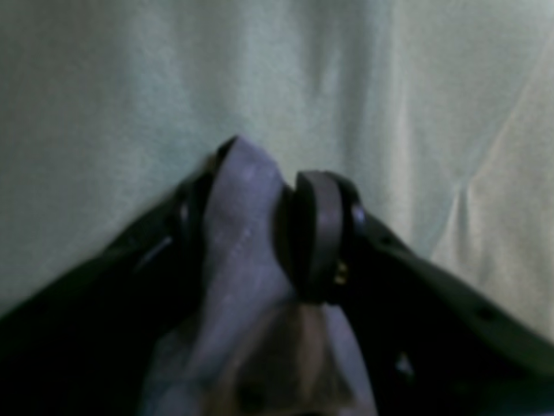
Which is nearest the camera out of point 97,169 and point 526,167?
point 97,169
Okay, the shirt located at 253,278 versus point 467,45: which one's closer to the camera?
the shirt located at 253,278
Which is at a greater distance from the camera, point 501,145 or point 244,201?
point 501,145
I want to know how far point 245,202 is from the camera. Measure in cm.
10.0 centimeters
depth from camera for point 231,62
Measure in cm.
11.4 centimeters
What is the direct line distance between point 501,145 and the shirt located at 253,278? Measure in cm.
13.7 centimeters
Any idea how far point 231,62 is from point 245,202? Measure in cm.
5.3 centimeters
